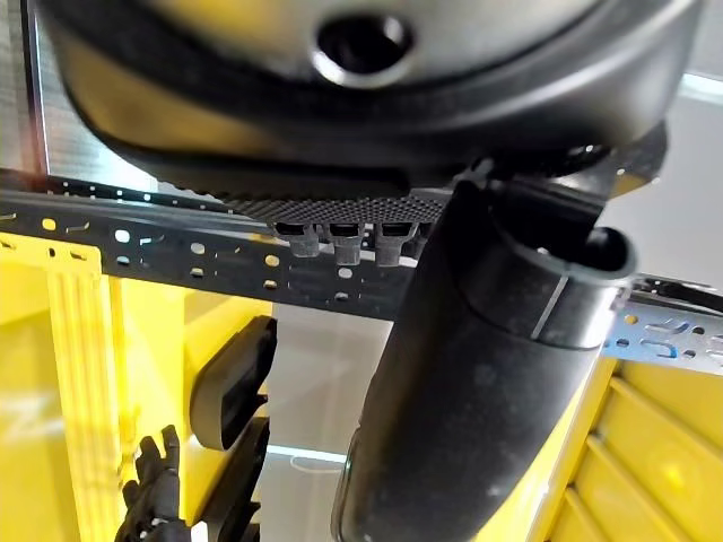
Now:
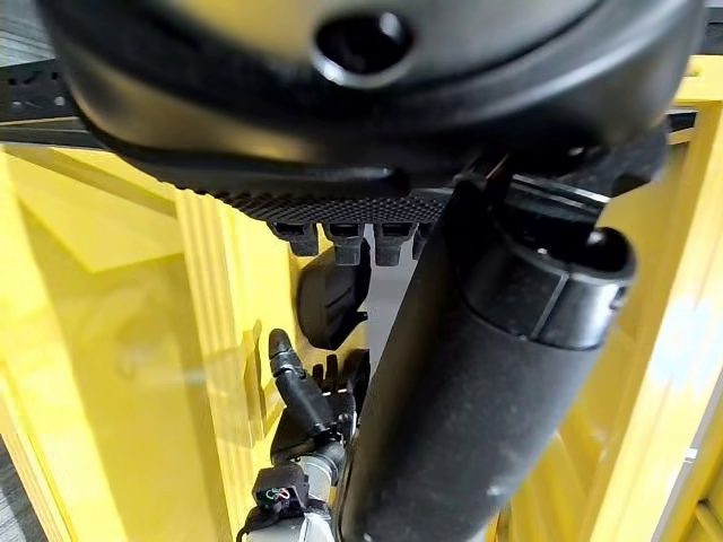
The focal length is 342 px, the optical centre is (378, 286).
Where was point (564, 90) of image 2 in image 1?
on the gripper
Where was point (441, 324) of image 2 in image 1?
on the gripper
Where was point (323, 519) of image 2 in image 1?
out of view
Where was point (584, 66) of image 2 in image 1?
on the gripper
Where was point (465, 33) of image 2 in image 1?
on the gripper
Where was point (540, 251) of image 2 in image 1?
on the gripper
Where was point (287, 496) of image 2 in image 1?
out of view
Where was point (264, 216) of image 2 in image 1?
on the gripper
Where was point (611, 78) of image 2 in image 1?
on the gripper
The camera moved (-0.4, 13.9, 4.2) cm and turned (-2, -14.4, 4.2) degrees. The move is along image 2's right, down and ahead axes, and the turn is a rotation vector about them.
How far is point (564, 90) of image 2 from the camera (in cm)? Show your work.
Match in image 1: it moves with the camera, so can't triangulate
Depth ≈ 4.8 cm
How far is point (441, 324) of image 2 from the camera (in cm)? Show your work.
Match in image 1: it moves with the camera, so can't triangulate
Depth ≈ 7.1 cm
